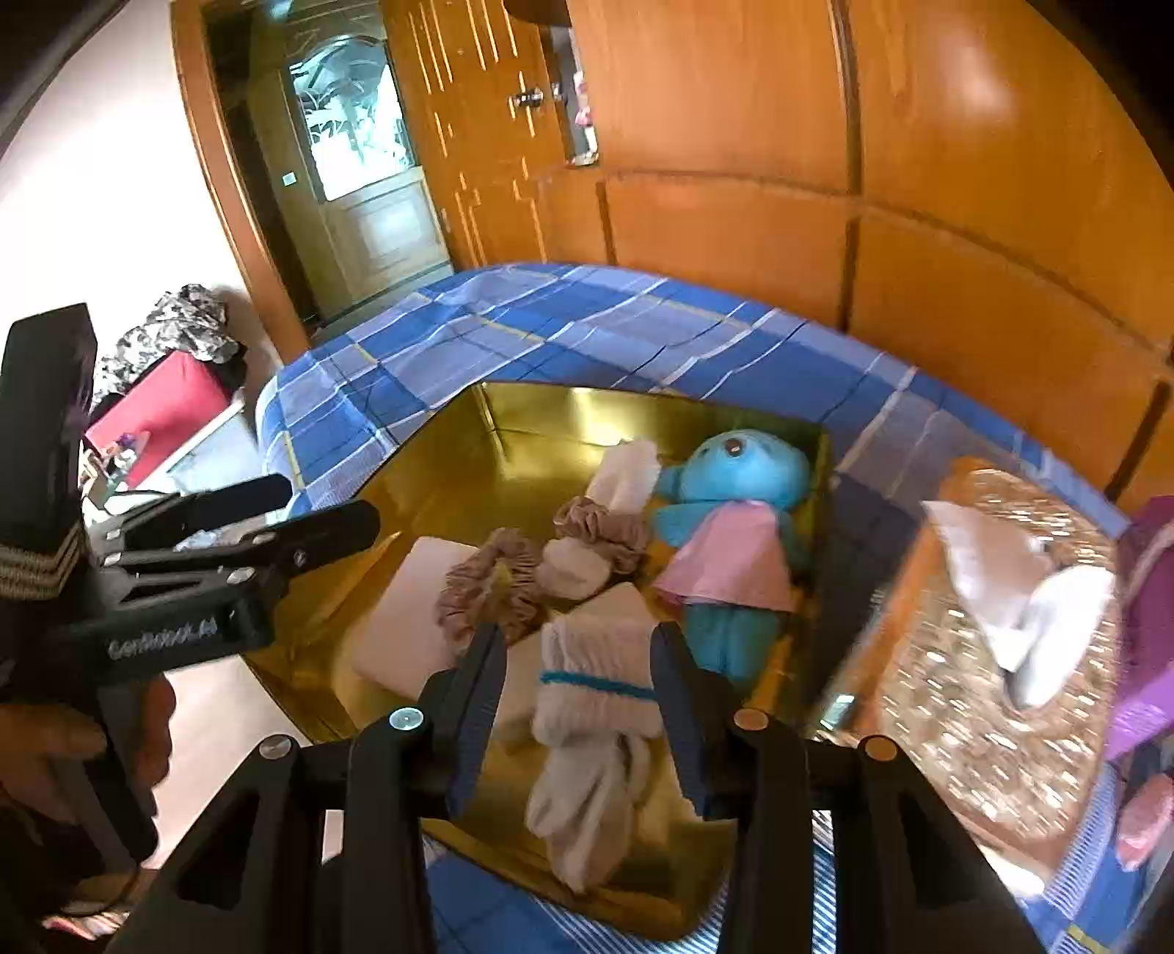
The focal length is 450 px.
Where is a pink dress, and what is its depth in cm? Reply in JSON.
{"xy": [731, 561], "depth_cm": 21.8}
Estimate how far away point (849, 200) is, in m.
0.314
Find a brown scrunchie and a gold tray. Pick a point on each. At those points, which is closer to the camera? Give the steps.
Brown scrunchie: pixel (617, 538), depth ≈ 24.4 cm
Gold tray: pixel (503, 455), depth ≈ 35.9 cm
Comparison: 24.4 < 35.9
Closer to the camera: brown scrunchie
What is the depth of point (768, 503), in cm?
22.6
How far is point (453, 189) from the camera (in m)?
1.427
